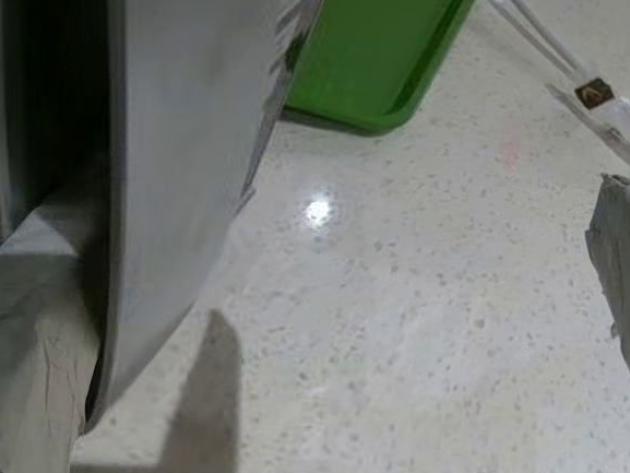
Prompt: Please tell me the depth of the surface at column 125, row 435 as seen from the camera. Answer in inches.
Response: 10 inches, roughly.

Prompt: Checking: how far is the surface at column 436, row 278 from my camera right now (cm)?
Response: 33 centimetres, roughly.

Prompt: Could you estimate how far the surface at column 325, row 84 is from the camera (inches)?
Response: It's roughly 14 inches from the lens.

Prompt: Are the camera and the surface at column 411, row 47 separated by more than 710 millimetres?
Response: no

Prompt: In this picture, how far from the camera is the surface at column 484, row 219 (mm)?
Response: 356 millimetres or so.

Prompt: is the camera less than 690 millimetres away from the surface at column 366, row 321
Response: yes

